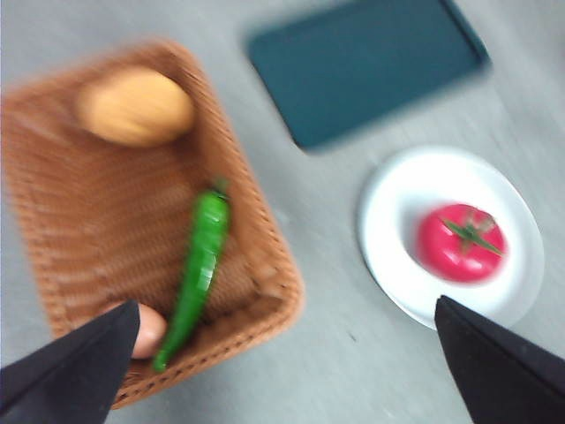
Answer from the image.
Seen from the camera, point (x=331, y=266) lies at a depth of 41 cm.
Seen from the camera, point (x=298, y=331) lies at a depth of 39 cm.
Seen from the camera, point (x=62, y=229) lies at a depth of 37 cm.
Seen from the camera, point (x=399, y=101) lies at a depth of 47 cm.
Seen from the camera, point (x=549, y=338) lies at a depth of 41 cm.
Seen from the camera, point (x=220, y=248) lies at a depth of 38 cm.
